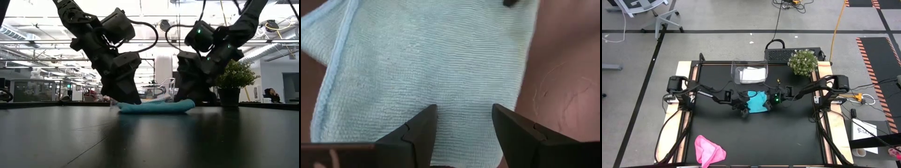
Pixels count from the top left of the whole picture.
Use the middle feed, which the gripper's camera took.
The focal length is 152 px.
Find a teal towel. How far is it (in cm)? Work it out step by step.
Location: (431, 60)
Opposite edges: (321, 84), (521, 84)
Size in the image = 521 − 321 = 200 px
Real size ≈ 16.0 cm
Distance from the camera = focal length × real size / size in the image = 152 × 16.0 / 200 = 12.2 cm
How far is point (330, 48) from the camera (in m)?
0.113
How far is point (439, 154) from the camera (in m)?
0.109
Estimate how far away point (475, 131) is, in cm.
12.0
